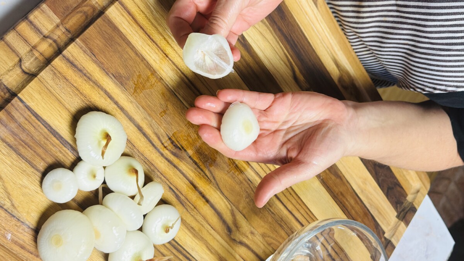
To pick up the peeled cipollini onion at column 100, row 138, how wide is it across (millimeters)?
58 mm.
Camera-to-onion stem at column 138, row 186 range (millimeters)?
510 mm.
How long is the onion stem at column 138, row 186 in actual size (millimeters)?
41 mm.
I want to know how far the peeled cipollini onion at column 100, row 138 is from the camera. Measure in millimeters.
499 mm.
